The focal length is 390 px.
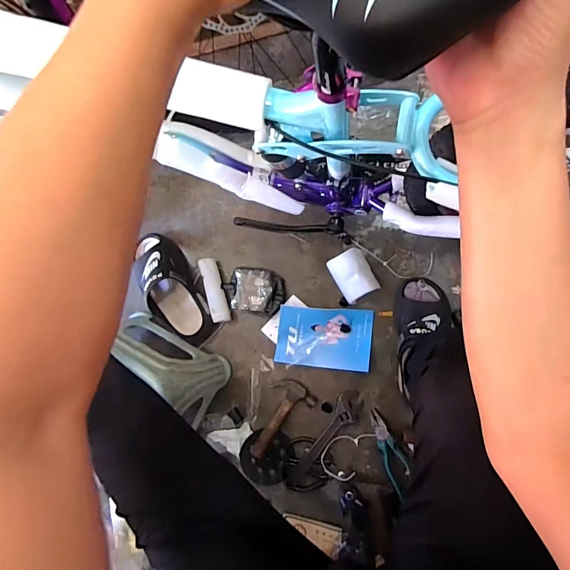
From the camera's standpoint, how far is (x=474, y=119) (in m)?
0.231

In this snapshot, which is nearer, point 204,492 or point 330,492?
point 204,492

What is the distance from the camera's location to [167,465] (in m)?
0.600

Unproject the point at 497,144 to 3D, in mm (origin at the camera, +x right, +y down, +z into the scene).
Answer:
(131, -86, 229)

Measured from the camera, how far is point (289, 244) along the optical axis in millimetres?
906

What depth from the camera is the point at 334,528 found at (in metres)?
0.824

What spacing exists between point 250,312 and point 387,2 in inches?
29.00

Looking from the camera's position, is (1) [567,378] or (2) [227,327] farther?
(2) [227,327]

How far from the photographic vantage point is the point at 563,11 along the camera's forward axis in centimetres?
18.3

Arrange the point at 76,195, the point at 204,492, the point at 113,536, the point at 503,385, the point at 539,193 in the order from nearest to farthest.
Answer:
the point at 76,195
the point at 539,193
the point at 503,385
the point at 204,492
the point at 113,536

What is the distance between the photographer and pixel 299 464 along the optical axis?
32.90 inches

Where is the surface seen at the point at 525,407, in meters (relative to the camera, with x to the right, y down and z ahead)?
(0.168, 0.086, 0.261)

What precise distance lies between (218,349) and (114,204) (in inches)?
29.14

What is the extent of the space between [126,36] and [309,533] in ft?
3.016

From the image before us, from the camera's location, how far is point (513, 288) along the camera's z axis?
0.246 m

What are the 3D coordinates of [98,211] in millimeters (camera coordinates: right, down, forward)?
(-88, -35, 190)

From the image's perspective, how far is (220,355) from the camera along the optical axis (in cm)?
90.3

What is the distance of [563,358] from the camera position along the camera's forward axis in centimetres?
24.6

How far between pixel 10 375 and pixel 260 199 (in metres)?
0.530

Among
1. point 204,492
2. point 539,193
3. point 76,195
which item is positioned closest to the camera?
point 76,195

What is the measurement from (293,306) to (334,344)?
0.125 metres

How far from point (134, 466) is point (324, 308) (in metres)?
0.469
